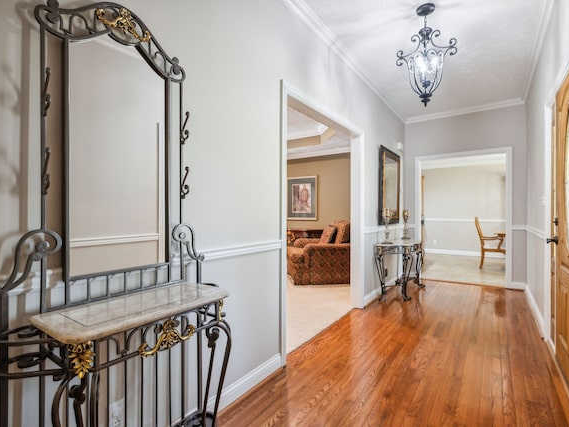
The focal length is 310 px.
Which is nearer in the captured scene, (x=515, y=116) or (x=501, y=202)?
(x=515, y=116)

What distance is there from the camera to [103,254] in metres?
1.23

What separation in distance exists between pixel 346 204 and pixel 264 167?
14.8ft

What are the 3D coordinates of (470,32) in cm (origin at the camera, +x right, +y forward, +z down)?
(164, 266, -160)

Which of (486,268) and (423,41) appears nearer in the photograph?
(423,41)

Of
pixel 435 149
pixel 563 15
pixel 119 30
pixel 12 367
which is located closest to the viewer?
pixel 12 367

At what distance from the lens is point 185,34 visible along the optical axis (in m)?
1.54

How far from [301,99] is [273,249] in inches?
46.9

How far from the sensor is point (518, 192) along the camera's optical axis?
4.24 metres

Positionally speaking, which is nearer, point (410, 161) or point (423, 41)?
point (423, 41)

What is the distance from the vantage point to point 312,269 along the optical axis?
469cm

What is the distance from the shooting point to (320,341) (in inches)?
104

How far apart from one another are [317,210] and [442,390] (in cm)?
500

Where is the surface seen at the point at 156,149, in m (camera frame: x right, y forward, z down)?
(-0.59, 1.41, -0.29)

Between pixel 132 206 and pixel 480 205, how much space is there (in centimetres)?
828

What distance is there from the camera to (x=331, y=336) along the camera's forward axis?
9.02 feet

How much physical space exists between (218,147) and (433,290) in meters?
3.85

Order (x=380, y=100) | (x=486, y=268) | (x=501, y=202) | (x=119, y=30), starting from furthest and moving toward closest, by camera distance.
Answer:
1. (x=501, y=202)
2. (x=486, y=268)
3. (x=380, y=100)
4. (x=119, y=30)

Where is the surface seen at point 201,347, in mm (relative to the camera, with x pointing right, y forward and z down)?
(-427, 1582, 690)

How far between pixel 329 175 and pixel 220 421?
546 centimetres

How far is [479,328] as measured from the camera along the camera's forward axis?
9.40 feet

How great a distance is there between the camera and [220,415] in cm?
168

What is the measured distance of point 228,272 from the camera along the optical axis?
178 centimetres
